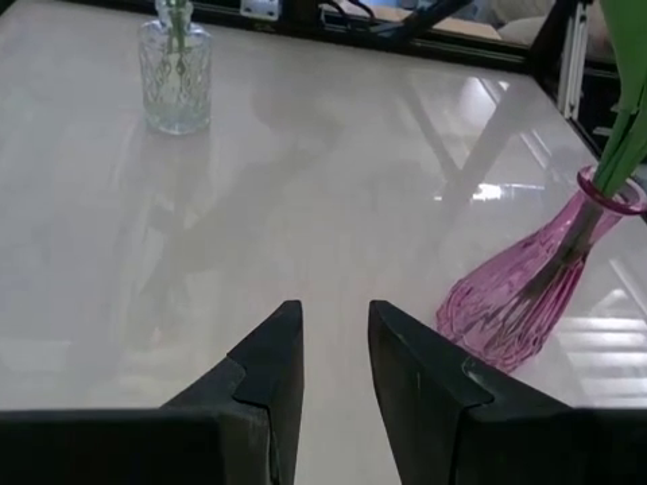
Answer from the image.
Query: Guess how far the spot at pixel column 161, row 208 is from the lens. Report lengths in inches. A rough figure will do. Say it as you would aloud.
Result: fourteen inches
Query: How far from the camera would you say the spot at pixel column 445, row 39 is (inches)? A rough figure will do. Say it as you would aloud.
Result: twenty-seven inches
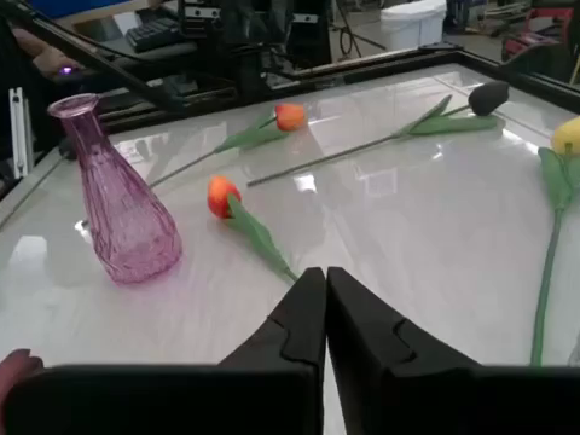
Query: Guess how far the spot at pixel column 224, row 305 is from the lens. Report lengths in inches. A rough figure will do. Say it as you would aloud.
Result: eleven inches
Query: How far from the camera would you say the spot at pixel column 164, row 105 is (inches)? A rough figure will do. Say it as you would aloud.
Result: twenty-seven inches
